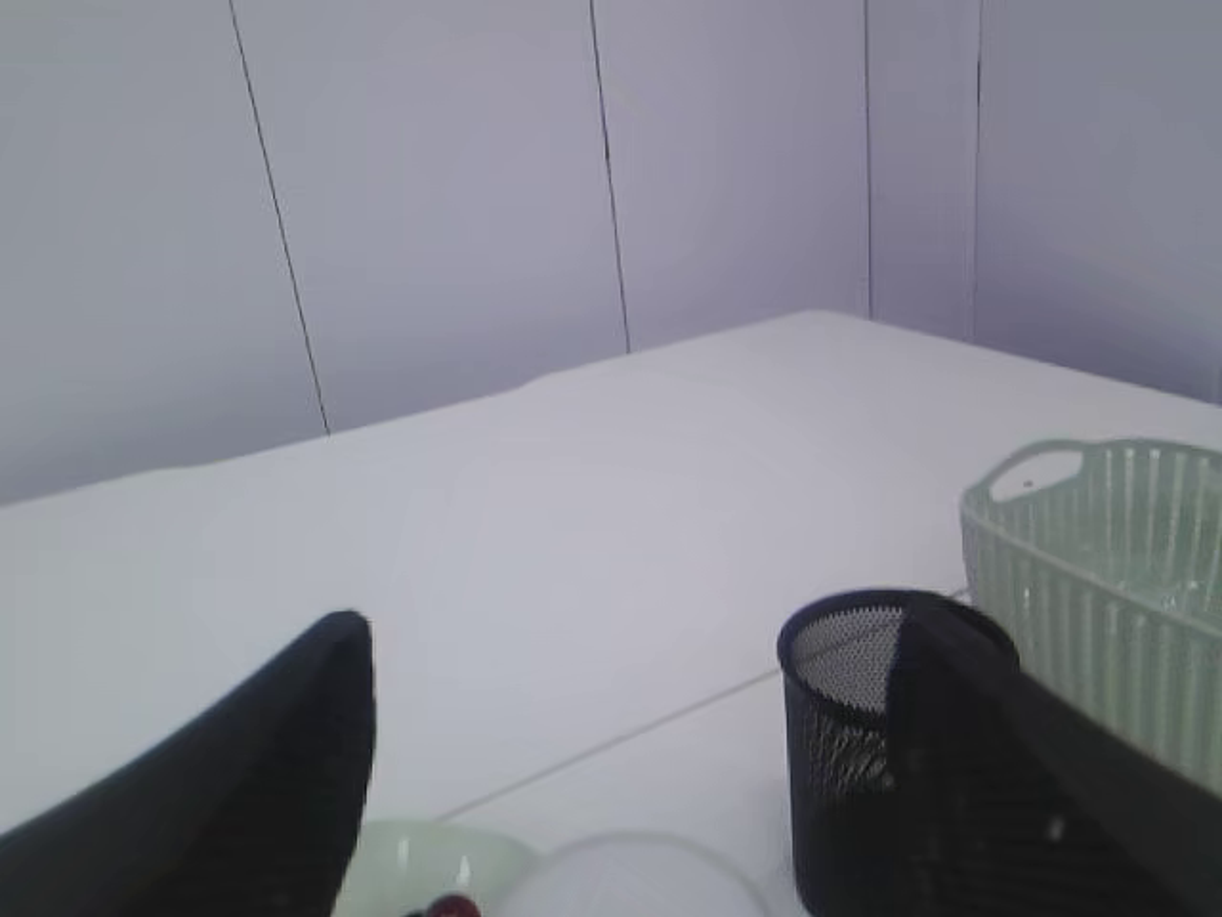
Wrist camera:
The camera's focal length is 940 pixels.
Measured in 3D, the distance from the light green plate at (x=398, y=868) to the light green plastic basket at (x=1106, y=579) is 14.9 in.
